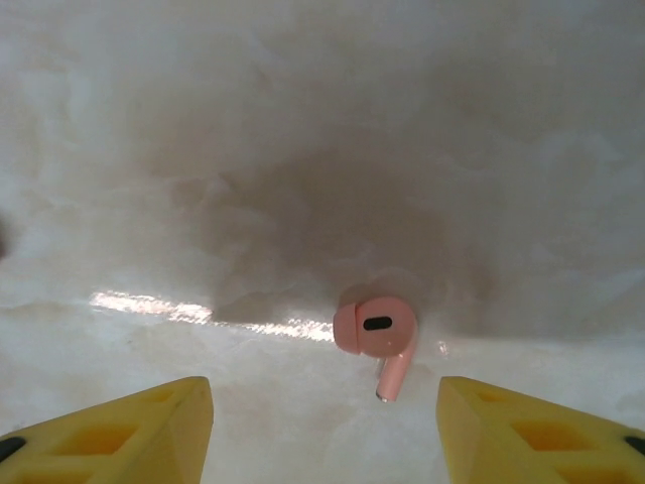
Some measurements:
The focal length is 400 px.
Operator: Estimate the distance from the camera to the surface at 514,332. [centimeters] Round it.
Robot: about 11 centimeters
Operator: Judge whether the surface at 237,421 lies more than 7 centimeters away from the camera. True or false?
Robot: true
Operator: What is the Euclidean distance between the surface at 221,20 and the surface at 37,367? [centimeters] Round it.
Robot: about 11 centimeters
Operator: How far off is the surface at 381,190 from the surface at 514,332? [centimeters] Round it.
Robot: about 5 centimeters
